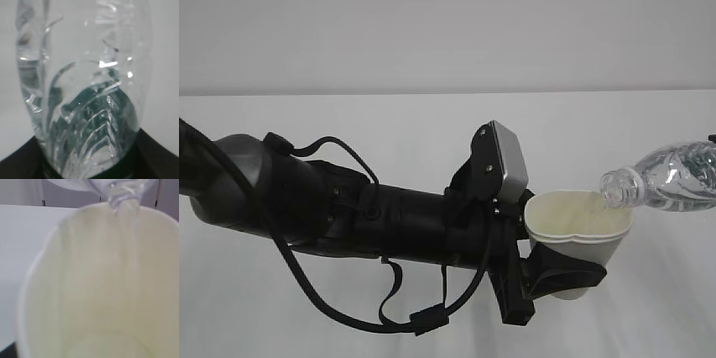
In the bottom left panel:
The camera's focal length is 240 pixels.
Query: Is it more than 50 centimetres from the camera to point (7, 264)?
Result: no
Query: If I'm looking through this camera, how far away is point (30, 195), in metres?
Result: 1.356 metres
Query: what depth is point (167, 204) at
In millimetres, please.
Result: 1740 millimetres
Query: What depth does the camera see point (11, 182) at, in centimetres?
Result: 113.1 centimetres
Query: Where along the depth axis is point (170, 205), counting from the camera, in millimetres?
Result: 1752 millimetres
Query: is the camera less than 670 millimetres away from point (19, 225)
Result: yes
